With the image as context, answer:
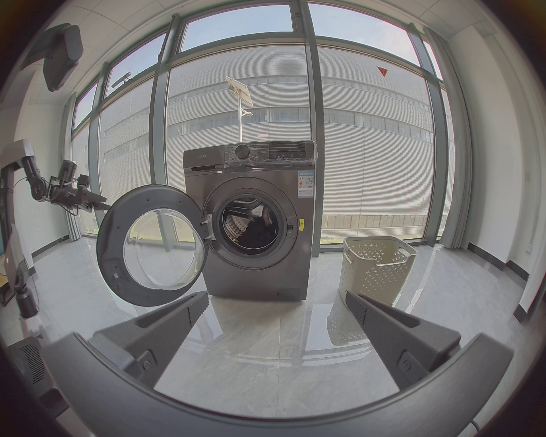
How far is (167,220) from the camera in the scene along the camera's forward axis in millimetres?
492

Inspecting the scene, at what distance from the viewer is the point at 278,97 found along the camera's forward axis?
3.354 ft

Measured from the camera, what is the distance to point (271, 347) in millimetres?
516

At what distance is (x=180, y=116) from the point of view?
1.089 metres

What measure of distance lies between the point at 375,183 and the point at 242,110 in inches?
51.41

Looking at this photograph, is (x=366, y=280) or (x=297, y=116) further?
(x=297, y=116)

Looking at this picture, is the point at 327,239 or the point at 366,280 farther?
the point at 327,239

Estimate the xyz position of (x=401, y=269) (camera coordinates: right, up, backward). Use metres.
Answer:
(0.629, -0.249, -0.563)

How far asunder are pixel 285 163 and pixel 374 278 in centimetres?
66.0

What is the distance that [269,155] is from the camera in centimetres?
55.6

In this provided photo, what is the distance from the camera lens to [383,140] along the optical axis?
101.1 cm

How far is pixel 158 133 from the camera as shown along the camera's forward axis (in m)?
1.057

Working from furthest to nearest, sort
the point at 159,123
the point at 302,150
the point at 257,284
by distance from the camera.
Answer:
the point at 159,123, the point at 257,284, the point at 302,150

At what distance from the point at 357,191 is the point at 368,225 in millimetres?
363

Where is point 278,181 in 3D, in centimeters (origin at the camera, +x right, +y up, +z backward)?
(2.0, 15.2, -58.8)

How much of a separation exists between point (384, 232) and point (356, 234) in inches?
12.73

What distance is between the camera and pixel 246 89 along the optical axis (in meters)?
0.981

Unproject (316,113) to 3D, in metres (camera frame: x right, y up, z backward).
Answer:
(0.314, 0.768, -0.924)

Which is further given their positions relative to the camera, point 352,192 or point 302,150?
point 352,192

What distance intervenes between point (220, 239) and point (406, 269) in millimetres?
948

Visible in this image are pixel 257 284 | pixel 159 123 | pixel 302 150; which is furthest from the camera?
pixel 159 123

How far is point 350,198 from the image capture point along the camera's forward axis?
118.4cm

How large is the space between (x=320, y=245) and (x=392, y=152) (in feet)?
3.581
